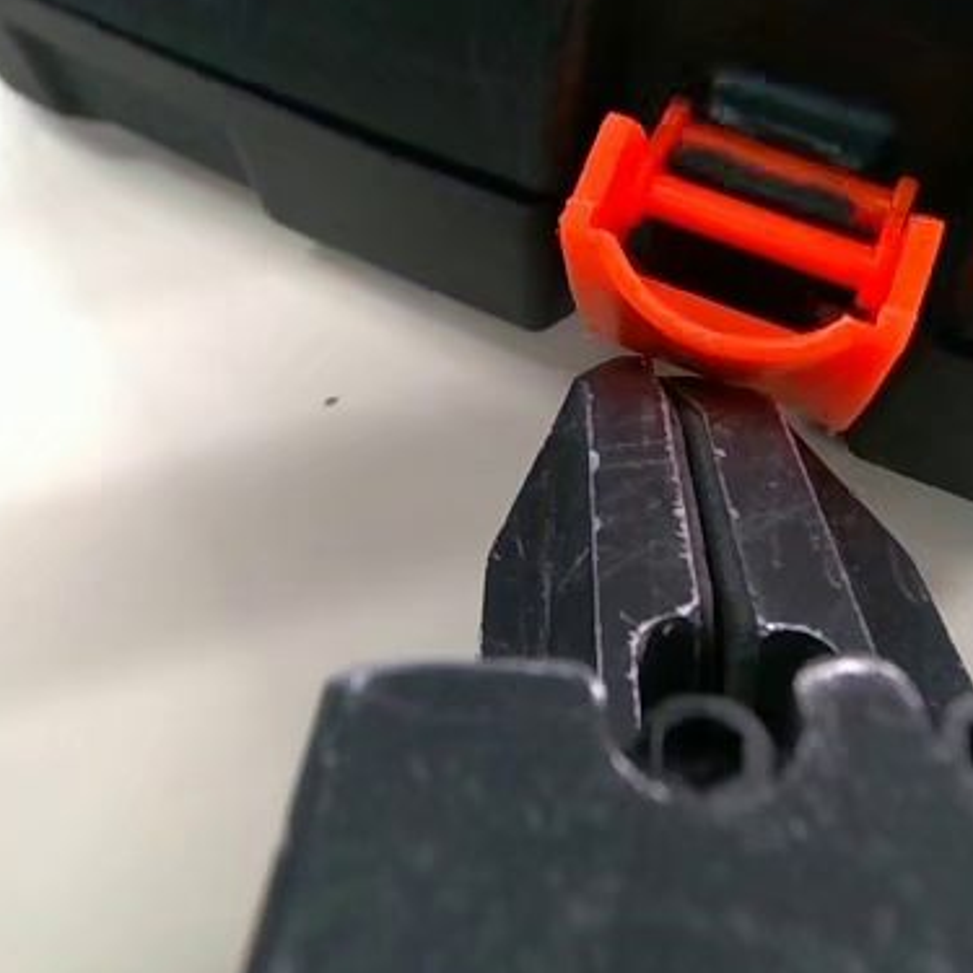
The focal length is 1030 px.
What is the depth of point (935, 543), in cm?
10.4
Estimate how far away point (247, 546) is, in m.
0.104
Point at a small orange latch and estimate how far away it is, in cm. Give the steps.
Pixel: (839, 242)
Opposite edges: (576, 188), (914, 320)
Apparent span = √((914 − 576)² + (320 − 188)²) = 363 px
Physical span ≈ 2.6 cm
Depth = focal length × physical span ÷ apparent span = 1030 × 2.6 ÷ 363 = 7.4 cm
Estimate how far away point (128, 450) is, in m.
0.110
